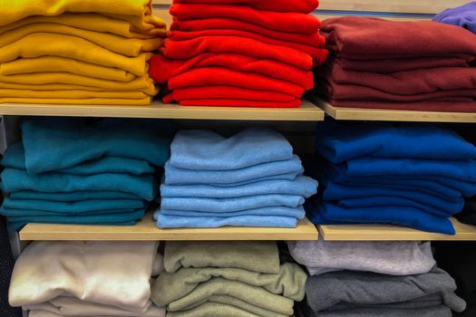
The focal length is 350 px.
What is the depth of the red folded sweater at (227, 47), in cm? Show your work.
Opposite edges: (163, 45), (312, 58)
Physical size ≈ 30.9 cm
Size in pixels = √((312 - 163)² + (58 - 45)²) = 150 px
Distance from the camera = focal length · physical size / size in pixels = 350 · 30.9 / 150 = 72.1 cm
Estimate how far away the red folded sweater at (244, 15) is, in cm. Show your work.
Opposite edges: (170, 8), (319, 24)
Physical size ≈ 30.6 cm
Size in pixels = √((319 - 170)² + (24 - 8)²) = 150 px
Distance from the camera = focal length · physical size / size in pixels = 350 · 30.6 / 150 = 71.4 cm
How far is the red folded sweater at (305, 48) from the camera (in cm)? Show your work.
Opposite edges: (170, 40), (325, 48)
Physical size ≈ 32.7 cm
Size in pixels = √((325 - 170)² + (48 - 40)²) = 155 px
Distance from the camera = focal length · physical size / size in pixels = 350 · 32.7 / 155 = 73.8 cm
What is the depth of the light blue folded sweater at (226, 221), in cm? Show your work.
Opposite edges: (154, 219), (296, 225)
Physical size ≈ 32.1 cm
Size in pixels = √((296 - 154)² + (225 - 219)²) = 142 px
Distance from the camera = focal length · physical size / size in pixels = 350 · 32.1 / 142 = 79.1 cm
